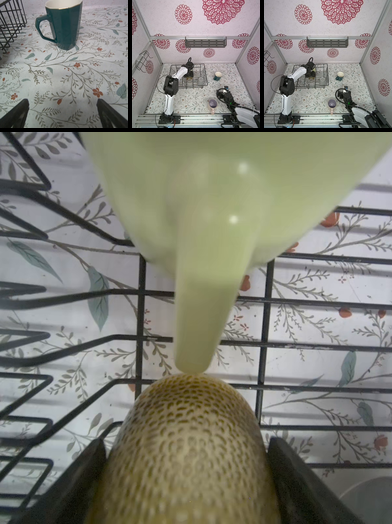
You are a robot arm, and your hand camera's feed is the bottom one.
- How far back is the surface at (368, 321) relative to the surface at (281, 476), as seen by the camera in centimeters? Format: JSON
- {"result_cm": 9}
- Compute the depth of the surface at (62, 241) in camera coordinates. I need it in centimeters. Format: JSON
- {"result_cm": 14}
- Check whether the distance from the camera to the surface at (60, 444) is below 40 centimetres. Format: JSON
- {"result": true}
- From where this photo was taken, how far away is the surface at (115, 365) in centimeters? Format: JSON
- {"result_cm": 16}
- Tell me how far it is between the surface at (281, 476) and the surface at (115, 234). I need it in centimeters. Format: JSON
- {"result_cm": 15}
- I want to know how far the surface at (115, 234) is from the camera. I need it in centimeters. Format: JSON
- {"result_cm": 15}
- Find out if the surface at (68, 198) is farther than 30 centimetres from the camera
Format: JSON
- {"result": false}
